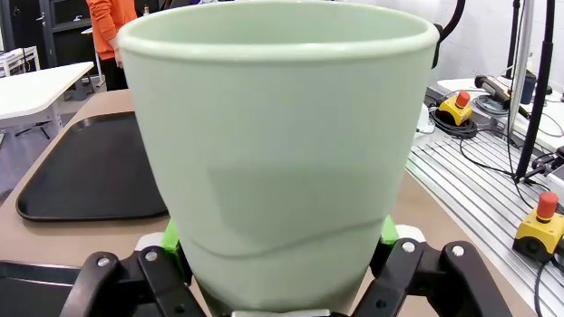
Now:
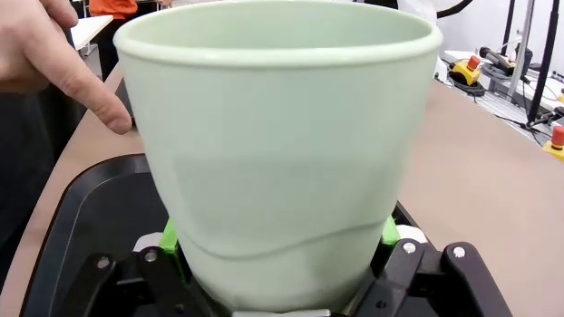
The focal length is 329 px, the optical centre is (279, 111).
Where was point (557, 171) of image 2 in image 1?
hidden
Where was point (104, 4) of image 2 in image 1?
[96, 43]
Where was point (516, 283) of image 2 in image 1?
out of view
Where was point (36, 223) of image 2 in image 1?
out of view
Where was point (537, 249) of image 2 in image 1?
out of view
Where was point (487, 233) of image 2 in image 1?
out of view
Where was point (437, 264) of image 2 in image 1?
on the gripper
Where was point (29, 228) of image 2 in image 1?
out of view
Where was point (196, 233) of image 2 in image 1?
on the gripper
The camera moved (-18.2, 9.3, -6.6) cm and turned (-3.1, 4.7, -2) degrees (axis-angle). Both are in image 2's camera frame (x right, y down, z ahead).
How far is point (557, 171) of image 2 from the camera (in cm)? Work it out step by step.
Match in image 1: hidden, so can't triangulate
Depth by eye ≈ 29.5 cm
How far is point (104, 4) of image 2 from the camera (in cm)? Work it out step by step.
Match in image 1: (96, 43)
Lens distortion: too large to triangulate
Depth by eye ≈ 162.8 cm
